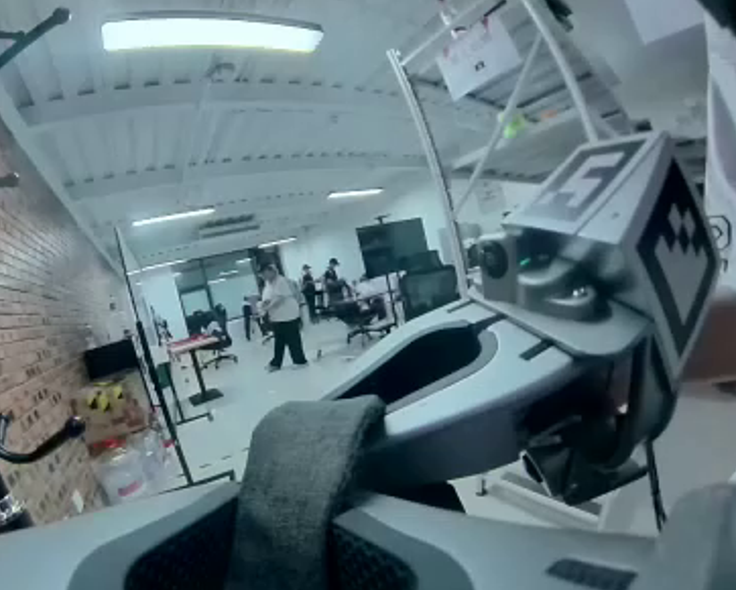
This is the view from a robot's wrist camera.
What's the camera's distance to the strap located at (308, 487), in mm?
78 mm

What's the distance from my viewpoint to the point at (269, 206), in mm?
4041 mm

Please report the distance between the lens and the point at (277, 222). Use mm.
4238 mm

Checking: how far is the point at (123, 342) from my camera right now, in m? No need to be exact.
1.70 m

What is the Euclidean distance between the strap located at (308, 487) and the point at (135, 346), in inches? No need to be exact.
93 in

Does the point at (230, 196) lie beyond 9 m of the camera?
nope

